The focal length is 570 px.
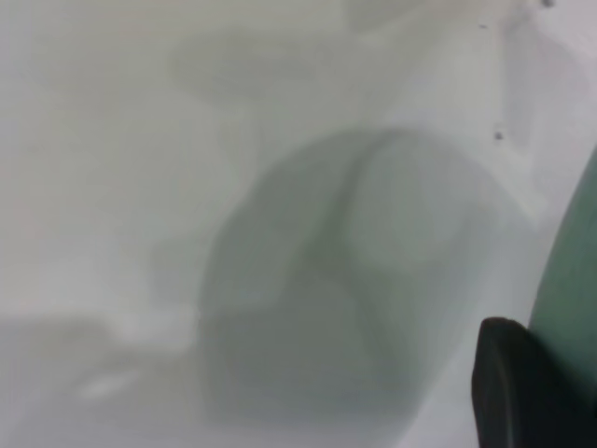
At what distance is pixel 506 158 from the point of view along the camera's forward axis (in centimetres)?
32.4

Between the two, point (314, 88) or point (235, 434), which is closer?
point (235, 434)

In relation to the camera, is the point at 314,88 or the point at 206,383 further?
the point at 314,88

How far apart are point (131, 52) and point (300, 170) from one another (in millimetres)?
85

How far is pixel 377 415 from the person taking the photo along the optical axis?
0.833 ft

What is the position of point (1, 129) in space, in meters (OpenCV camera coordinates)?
(-0.107, -0.036, 0.203)

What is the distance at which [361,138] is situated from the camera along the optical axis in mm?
278

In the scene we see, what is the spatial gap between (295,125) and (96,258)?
0.347ft

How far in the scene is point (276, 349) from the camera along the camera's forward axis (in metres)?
0.237

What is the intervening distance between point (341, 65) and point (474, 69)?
9.0 cm

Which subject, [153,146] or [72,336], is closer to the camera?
[72,336]

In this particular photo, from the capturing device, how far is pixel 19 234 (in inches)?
7.86

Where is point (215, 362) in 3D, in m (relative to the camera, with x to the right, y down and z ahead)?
(-0.035, 0.051, 0.223)

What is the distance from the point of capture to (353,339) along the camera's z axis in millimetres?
255

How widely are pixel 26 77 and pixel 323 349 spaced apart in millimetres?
158

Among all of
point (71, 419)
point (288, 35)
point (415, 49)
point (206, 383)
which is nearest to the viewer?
point (71, 419)

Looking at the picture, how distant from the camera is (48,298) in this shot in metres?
0.200

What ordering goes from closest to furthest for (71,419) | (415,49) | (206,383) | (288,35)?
(71,419), (206,383), (288,35), (415,49)

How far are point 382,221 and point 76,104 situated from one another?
143 mm

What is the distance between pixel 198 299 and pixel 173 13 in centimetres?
12.0

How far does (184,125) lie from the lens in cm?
23.5

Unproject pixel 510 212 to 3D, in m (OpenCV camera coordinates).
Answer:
(0.114, -0.010, 0.319)

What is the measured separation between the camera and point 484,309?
0.972 ft
